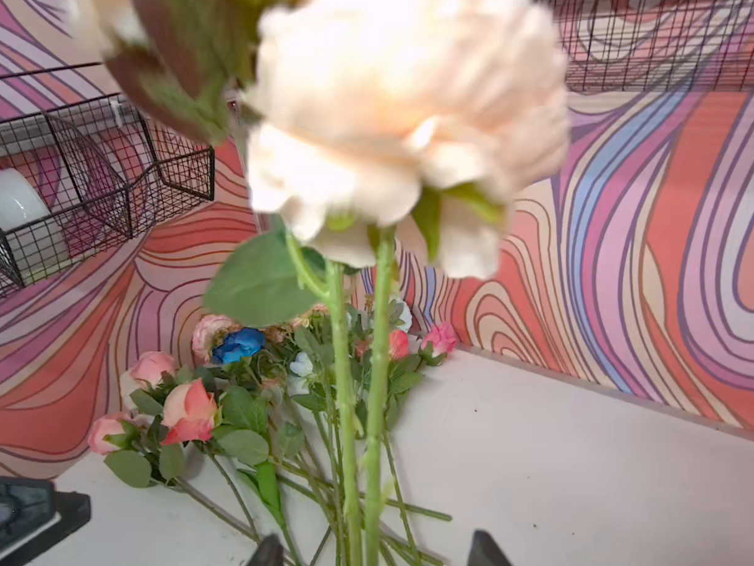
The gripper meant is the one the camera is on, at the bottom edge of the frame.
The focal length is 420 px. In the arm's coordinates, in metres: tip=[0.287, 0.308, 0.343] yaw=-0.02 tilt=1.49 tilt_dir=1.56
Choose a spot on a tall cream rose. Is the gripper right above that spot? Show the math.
Tall cream rose: at (412, 88)
Going straight down, the gripper lands: below the image
Error right in the image: about 0.021 m
Error up in the image: about 0.024 m
Image right, in the arm's axes = (cos(yaw), sin(yaw)) = (cos(-0.02), sin(-0.02)) = (1.000, -0.020)
Image up, in the arm's axes = (-sin(yaw), cos(yaw)) = (0.020, 1.000)
Move = error right * image right + error up * image up = 0.021 * (1.000, -0.020) + 0.024 * (0.020, 1.000) = (0.021, 0.024) m
Target = tip + move = (0.287, 0.308) + (0.021, 0.024) = (0.308, 0.332) m
Distance to move = sqrt(0.021^2 + 0.024^2) = 0.032 m
Lined up (within 0.02 m)? 0.032 >= 0.02, so no
